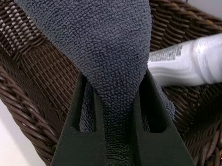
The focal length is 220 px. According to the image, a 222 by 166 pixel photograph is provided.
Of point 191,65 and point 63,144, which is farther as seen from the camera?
point 191,65

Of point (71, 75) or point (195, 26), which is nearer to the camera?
point (195, 26)

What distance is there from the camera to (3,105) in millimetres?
280

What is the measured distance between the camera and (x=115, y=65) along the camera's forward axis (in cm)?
8.8

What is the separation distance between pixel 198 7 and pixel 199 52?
0.239 feet

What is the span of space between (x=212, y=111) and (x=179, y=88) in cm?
5.3

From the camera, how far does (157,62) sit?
0.21 meters

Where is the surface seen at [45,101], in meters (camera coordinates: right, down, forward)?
(-0.075, 0.021, 0.252)

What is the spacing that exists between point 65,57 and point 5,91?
0.505 ft

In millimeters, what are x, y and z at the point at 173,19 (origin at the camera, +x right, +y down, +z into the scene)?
(66, -68, 241)

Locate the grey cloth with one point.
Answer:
(89, 8)

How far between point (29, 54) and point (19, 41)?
0.02 metres

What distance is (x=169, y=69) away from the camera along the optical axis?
0.21 metres

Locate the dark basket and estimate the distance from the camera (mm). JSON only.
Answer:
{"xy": [6, 91], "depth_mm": 164}

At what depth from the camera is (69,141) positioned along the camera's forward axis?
7.4 centimetres

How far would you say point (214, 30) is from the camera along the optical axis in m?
0.21

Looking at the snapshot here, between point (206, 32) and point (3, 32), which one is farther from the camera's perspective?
point (3, 32)

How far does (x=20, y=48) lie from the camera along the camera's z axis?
0.992 feet

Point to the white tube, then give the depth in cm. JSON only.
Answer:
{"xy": [207, 57], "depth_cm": 18.3}

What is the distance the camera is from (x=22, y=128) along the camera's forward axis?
0.15m
